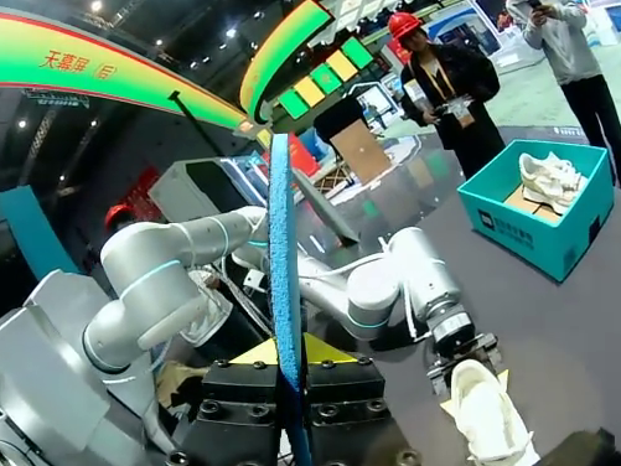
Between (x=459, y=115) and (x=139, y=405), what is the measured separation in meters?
1.833

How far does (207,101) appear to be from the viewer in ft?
20.047

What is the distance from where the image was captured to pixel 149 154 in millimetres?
5946

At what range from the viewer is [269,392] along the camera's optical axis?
0.073m

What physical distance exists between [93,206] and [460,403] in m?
8.207

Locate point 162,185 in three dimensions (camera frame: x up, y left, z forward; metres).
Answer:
(1.038, 3.099, 4.876)

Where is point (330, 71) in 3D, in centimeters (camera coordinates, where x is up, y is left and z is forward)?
(450.2, -61.6, 632.2)

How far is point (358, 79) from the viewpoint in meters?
6.356

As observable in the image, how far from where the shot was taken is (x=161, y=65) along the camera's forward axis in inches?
176.39

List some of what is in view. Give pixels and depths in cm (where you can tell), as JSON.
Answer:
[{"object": "teal shoebox", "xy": [536, 234]}, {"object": "insole", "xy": [285, 329], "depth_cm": 8.8}]

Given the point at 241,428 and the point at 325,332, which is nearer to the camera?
the point at 241,428

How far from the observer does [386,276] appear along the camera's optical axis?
479 mm

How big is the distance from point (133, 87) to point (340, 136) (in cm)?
483.0

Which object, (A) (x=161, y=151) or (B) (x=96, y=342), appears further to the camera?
(A) (x=161, y=151)

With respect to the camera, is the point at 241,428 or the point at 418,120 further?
the point at 418,120

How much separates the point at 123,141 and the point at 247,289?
6.619 meters

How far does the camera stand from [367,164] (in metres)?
5.069

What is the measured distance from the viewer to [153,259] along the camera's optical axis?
341 millimetres
